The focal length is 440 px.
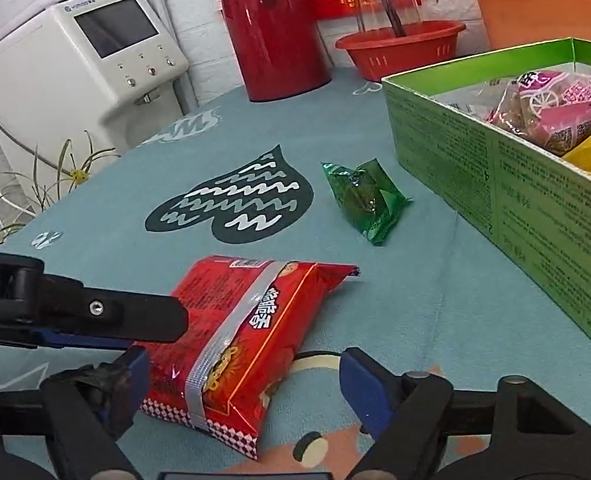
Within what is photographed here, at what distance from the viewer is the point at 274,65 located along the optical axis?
24.32 inches

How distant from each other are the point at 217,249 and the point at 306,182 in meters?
0.098

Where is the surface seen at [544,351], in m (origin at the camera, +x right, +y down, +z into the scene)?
(0.105, 0.045, 0.160)

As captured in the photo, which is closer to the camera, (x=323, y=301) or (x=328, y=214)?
(x=323, y=301)

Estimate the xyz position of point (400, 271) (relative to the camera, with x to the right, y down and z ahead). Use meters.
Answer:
(0.056, 0.017, 0.230)

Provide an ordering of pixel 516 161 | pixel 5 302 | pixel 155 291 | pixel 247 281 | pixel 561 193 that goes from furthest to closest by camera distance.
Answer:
1. pixel 155 291
2. pixel 247 281
3. pixel 516 161
4. pixel 561 193
5. pixel 5 302

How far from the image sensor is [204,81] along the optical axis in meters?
0.837

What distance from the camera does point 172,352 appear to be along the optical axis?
0.181 metres

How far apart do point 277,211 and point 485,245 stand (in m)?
0.153

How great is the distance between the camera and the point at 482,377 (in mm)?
160

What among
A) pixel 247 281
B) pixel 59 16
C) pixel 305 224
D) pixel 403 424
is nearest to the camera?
pixel 403 424

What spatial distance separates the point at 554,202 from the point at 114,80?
0.683m

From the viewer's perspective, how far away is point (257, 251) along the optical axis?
28.4cm

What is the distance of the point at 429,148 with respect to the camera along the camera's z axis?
0.268 m

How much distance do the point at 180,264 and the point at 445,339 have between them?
18.4 cm

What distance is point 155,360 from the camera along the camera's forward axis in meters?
0.181

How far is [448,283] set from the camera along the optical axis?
0.698 feet

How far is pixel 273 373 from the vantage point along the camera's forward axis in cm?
17.3

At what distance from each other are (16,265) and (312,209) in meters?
0.225

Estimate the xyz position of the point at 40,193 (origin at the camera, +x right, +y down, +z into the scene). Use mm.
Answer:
(-558, -106, 859)

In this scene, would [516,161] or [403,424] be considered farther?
[516,161]

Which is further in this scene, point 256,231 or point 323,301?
point 256,231

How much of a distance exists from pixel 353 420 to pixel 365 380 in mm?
61
